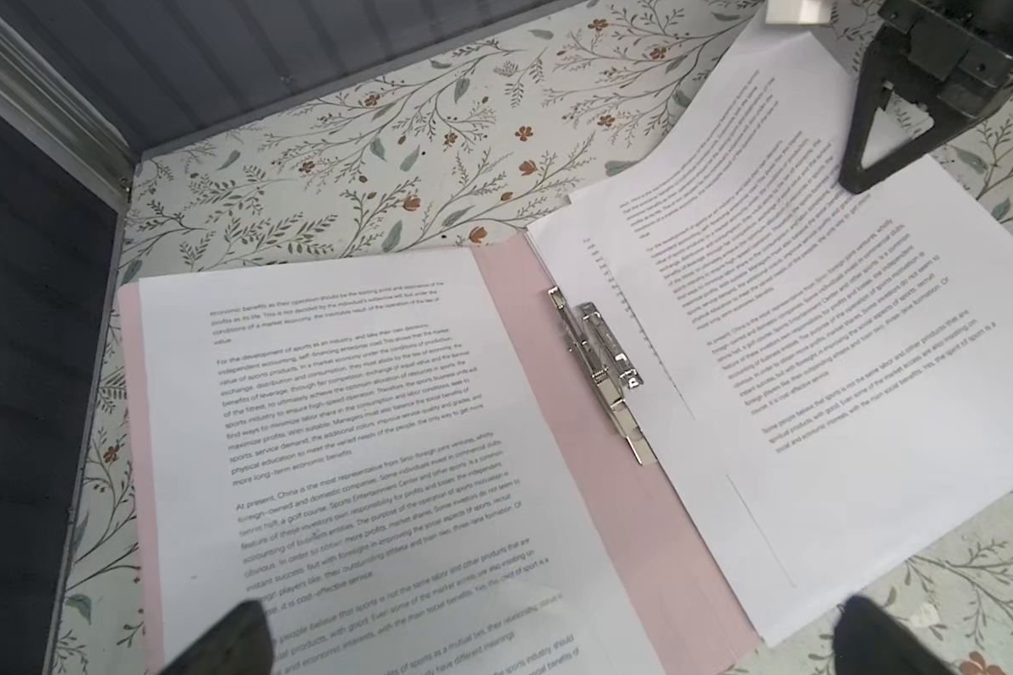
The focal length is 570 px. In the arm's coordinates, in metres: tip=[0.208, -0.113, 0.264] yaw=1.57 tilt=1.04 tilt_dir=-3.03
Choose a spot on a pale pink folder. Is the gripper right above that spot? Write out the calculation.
Pale pink folder: pixel (693, 620)
Going straight down, the gripper lands at: (629, 671)
Offset right in the picture ≈ 0.036 m
Offset up in the picture ≈ 0.022 m
Picture right, in the arm's axes = (cos(yaw), sin(yaw)) = (cos(1.57), sin(1.57)) = (0.001, 1.000)
Picture up, in the arm's axes = (-sin(yaw), cos(yaw)) = (-1.000, 0.001)
Move = offset right × picture right + offset up × picture up = 0.036 × (0.001, 1.000) + 0.022 × (-1.000, 0.001) = (-0.022, 0.036) m
Goal = tip + move = (0.208, -0.113) + (-0.022, 0.036) = (0.186, -0.077) m
Distance to move = √((-0.022)² + 0.036²) = 0.042 m
Lined up (within 0.02 m)? 0.042 ≥ 0.02, so no
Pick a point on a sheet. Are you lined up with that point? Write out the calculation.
Sheet: pixel (349, 426)
Going straight down, the gripper lands at: (629, 671)
Offset right in the picture ≈ -0.148 m
Offset up in the picture ≈ 0.114 m
Picture right, in the arm's axes = (cos(yaw), sin(yaw)) = (cos(1.57), sin(1.57)) = (0.001, 1.000)
Picture up, in the arm's axes = (-sin(yaw), cos(yaw)) = (-1.000, 0.001)
Move = offset right × picture right + offset up × picture up = -0.148 × (0.001, 1.000) + 0.114 × (-1.000, 0.001) = (-0.114, -0.148) m
Goal = tip + move = (0.208, -0.113) + (-0.114, -0.148) = (0.094, -0.261) m
Distance to move = √((-0.114)² + (-0.148)²) = 0.187 m
Lined up (within 0.02 m)? 0.187 ≥ 0.02, so no
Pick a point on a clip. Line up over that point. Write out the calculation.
Clip: pixel (614, 374)
Going straight down, the gripper lands at: (629, 671)
Offset right in the picture ≈ 0.003 m
Offset up in the picture ≈ 0.159 m
Picture right, in the arm's axes = (cos(yaw), sin(yaw)) = (cos(1.57), sin(1.57)) = (0.001, 1.000)
Picture up, in the arm's axes = (-sin(yaw), cos(yaw)) = (-1.000, 0.001)
Move = offset right × picture right + offset up × picture up = 0.003 × (0.001, 1.000) + 0.159 × (-1.000, 0.001) = (-0.159, 0.003) m
Goal = tip + move = (0.208, -0.113) + (-0.159, 0.003) = (0.049, -0.110) m
Distance to move = √((-0.159)² + 0.003²) = 0.159 m
Lined up before the move (within 0.02 m)? 0.159 ≥ 0.02, so no
